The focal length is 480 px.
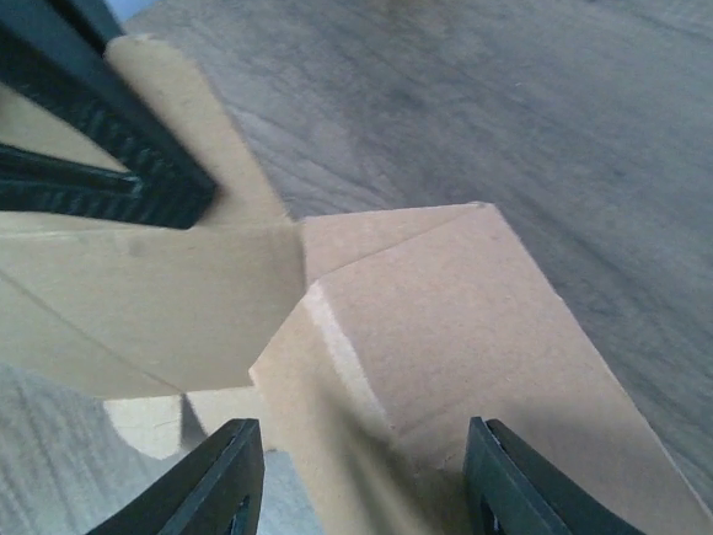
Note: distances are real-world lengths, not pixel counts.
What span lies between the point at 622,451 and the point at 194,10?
1.896 ft

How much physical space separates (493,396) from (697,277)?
0.270 meters

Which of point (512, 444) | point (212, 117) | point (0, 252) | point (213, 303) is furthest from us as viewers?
point (213, 303)

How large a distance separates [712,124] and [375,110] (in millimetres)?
251

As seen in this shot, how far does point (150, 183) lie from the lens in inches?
4.23

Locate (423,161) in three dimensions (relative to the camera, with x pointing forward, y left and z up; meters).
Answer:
(0.373, -0.052, 0.082)

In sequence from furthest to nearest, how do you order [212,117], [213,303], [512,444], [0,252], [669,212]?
1. [669,212]
2. [213,303]
3. [0,252]
4. [212,117]
5. [512,444]

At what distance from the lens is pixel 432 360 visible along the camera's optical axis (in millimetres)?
100

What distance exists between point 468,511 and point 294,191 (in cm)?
32.1

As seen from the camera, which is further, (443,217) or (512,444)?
(443,217)

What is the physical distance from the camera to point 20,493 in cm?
30.9

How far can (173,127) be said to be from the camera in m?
0.106

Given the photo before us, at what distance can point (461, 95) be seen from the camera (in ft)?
1.305

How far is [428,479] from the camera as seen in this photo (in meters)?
0.091

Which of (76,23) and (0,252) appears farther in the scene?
(0,252)

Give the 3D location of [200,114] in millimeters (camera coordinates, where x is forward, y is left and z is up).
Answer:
(106, 34, 34)

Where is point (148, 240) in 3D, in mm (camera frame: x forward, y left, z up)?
(127, 55, 7)

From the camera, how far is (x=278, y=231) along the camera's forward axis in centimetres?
12.7

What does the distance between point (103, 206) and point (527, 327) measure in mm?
99

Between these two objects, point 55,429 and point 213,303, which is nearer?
point 213,303

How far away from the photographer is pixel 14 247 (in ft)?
0.420

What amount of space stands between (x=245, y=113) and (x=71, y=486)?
31.9 centimetres

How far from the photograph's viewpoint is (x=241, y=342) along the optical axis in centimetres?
18.3
